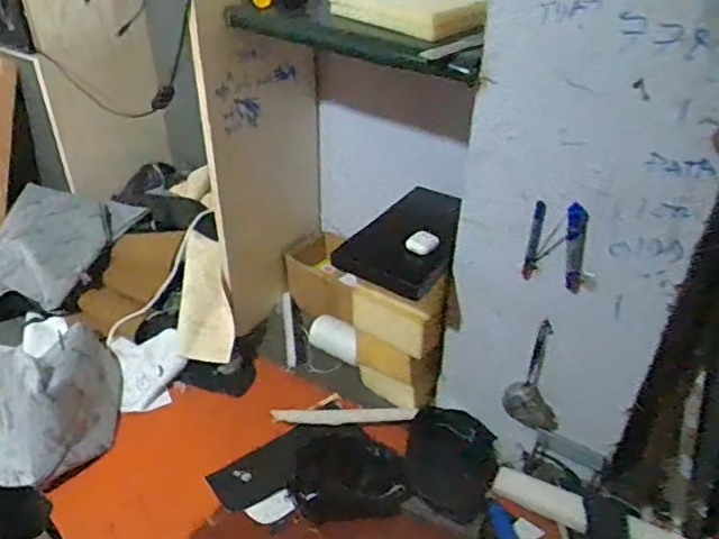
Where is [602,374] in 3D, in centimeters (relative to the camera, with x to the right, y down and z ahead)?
(41.7, 18.0, 107.9)

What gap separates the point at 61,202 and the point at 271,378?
0.655m

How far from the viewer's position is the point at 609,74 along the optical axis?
870mm

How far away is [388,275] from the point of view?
3.457 feet

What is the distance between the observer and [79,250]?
140.7cm

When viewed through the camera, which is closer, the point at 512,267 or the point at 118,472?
the point at 512,267

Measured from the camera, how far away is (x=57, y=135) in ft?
4.744

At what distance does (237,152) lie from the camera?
1185 millimetres

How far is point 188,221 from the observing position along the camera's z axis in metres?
1.383

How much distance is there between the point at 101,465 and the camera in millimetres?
1105

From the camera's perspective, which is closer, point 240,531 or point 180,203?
point 240,531

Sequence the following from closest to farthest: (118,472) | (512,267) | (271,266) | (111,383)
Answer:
(512,267)
(118,472)
(111,383)
(271,266)

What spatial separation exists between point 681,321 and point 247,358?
813 millimetres

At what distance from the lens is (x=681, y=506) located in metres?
1.121

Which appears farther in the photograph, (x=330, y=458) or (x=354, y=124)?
(x=354, y=124)

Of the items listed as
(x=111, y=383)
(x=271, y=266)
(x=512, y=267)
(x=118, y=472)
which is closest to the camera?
(x=512, y=267)

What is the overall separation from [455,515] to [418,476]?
0.092m

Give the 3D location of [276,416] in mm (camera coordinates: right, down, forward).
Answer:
(-158, 280, 1203)

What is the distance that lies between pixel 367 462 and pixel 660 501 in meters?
0.537

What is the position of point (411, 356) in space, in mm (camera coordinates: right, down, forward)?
(95, 159, 1147)

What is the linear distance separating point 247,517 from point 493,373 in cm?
49.6

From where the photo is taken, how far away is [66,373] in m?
1.105

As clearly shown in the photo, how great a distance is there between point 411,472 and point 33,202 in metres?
1.058
